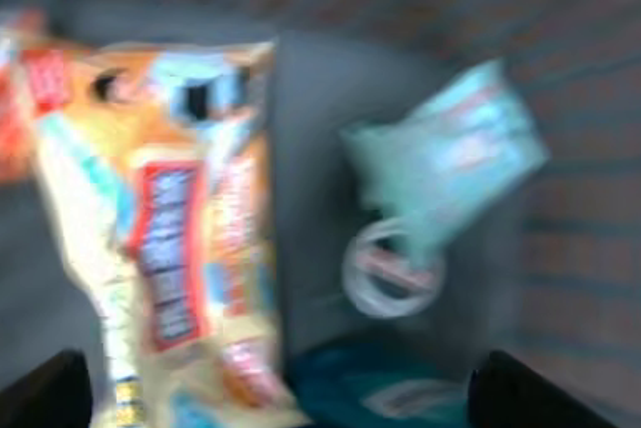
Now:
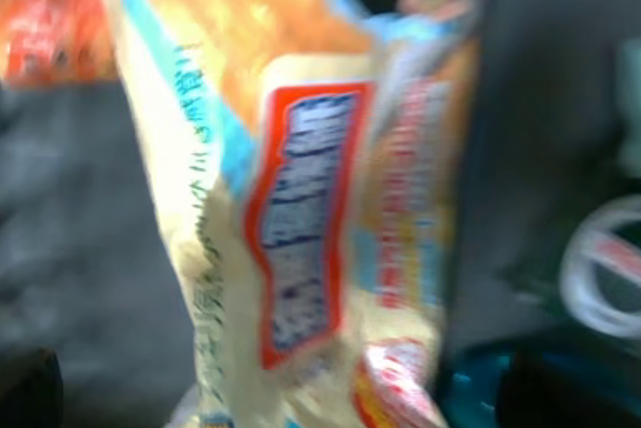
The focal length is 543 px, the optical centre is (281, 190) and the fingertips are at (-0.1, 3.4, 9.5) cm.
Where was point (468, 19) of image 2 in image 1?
[257, 120]
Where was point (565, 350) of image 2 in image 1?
[370, 339]
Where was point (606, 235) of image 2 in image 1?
[365, 251]
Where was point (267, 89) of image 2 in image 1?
[139, 164]
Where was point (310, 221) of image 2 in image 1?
[176, 253]
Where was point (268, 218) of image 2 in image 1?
[148, 250]
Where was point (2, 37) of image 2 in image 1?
out of view
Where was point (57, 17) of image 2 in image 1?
out of view
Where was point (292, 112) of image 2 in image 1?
[156, 178]
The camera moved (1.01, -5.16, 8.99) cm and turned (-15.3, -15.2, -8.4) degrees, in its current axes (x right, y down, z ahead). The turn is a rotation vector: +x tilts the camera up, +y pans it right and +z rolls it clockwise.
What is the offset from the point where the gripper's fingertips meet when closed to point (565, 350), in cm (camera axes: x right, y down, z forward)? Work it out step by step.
Match in image 1: (370, 339)
Lens distortion: small
With the camera's turn undone = (370, 339) rotated by (15.3, 15.2, 8.4) degrees = (508, 218)
Shift in y = 218 − 350 = -132 px
Pixels from centre = 218 − 190 = 28 px
Depth = (focal length × move down − pixels from centre × move ahead) ÷ shift = (543 × (-5.16) − 28 × 8.99) ÷ (-132) = (-2801.88 − 251.72) ÷ (-132) = -3053.6 ÷ (-132) = 23.1 cm
Right of the camera ≈ 12.2 cm
Down from the camera ≈ 6.9 cm
From the fingertips = (right, down, depth) − fingertips = (12.2, 6.9, 23.1) − (-0.1, 3.4, 9.5) = (12.3, 3.5, 13.6) cm
Would closing now pinch that exact spot? no
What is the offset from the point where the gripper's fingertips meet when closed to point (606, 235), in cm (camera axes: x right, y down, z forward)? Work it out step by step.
Match in image 1: (365, 251)
Lens distortion: small
With the camera's turn undone = (365, 251) rotated by (15.3, 15.2, 8.4) degrees = (524, 128)
Shift in y = 128 − 235 = -107 px
Pixels from centre = 128 − 190 = -62 px
Depth = (focal length × move down − pixels from centre × move ahead) ÷ shift = (543 × (-5.16) − (-62) × 8.99) ÷ (-107) = (-2801.88 − (-557.38)) ÷ (-107) = -2244.5 ÷ (-107) = 21.0 cm
Right of the camera ≈ 12.8 cm
Down from the camera ≈ 1.8 cm
From the fingertips = (right, down, depth) − fingertips = (12.8, 1.8, 21.0) − (-0.1, 3.4, 9.5) = (12.9, -1.6, 11.5) cm
Would closing now pinch that exact spot? no
